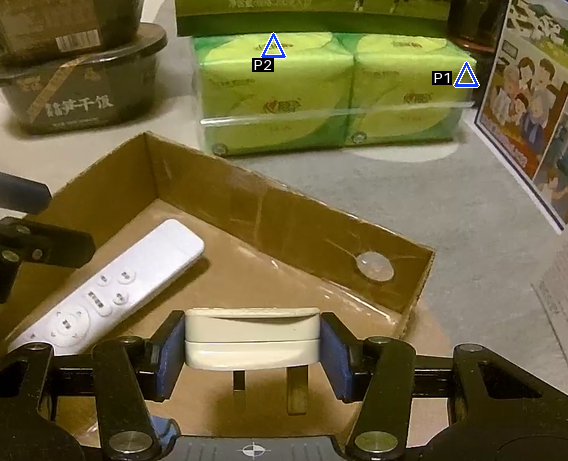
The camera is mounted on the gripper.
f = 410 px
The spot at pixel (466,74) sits 0.355 meters from the camera.
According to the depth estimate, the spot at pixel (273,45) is 0.332 meters from the camera.
